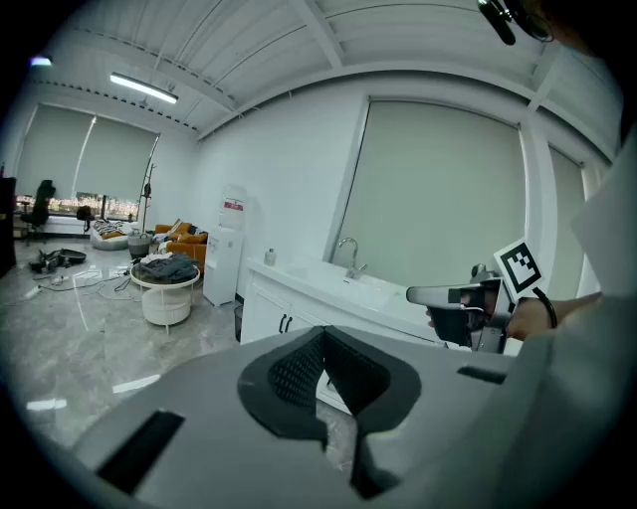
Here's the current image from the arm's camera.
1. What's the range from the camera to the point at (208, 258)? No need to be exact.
1.45 m.
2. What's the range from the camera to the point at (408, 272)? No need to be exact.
1.03 m.
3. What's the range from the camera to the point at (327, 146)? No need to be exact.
1.16 m.
